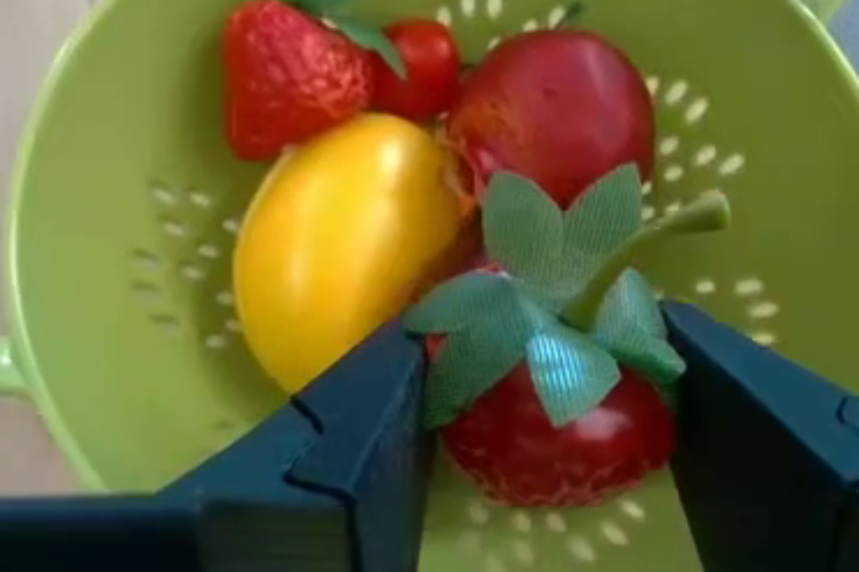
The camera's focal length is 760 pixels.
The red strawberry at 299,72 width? 29 mm.
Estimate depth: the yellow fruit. 149 mm.
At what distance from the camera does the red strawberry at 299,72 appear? 149 mm.
